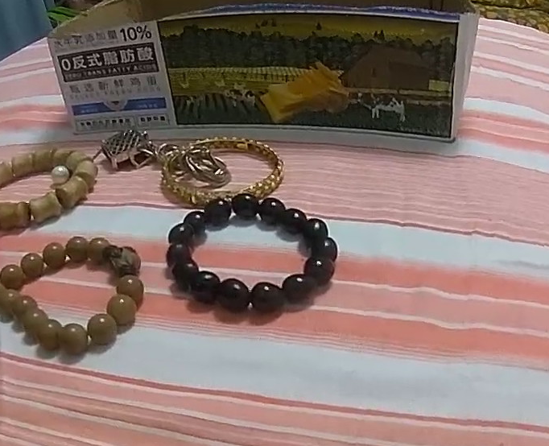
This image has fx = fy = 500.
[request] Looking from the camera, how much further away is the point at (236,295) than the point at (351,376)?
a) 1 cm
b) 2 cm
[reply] b) 2 cm
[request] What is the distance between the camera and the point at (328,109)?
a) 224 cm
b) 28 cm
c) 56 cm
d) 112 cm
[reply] b) 28 cm
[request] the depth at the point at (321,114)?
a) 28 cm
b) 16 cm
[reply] a) 28 cm
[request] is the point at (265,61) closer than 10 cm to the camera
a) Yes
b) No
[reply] b) No
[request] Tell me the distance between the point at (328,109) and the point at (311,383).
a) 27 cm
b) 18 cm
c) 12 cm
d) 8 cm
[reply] b) 18 cm
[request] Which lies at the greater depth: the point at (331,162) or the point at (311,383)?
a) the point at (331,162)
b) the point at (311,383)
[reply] a) the point at (331,162)
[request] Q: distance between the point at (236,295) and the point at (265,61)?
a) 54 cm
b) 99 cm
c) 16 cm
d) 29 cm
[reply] c) 16 cm
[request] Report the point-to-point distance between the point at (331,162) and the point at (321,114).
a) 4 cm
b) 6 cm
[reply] a) 4 cm
